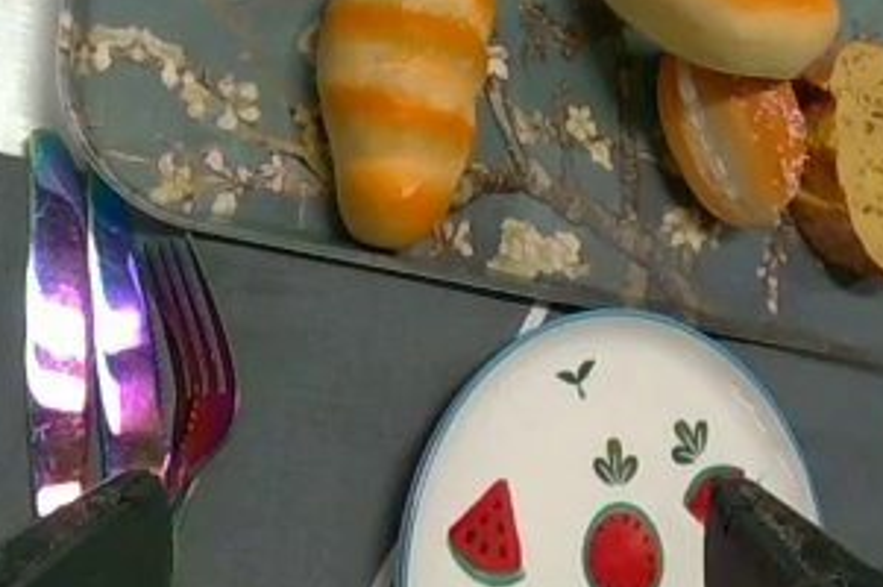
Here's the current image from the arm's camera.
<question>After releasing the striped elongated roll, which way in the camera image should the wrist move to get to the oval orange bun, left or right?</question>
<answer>right</answer>
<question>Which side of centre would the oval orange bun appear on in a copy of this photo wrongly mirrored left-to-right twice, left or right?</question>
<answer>right</answer>
